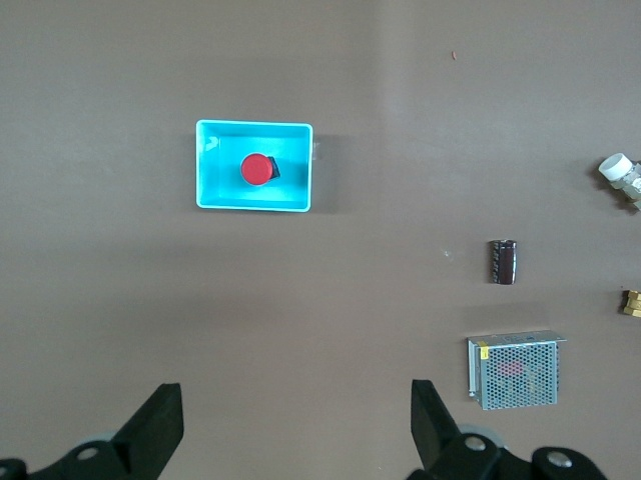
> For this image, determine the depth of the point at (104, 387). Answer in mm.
About 601 mm.
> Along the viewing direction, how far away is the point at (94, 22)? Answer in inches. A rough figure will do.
About 21 in.
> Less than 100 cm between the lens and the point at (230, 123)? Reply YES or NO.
YES
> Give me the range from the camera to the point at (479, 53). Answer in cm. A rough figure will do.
It's roughly 53 cm from the lens.
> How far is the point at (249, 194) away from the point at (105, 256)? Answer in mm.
~235 mm
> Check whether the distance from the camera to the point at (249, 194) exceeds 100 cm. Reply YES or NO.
NO
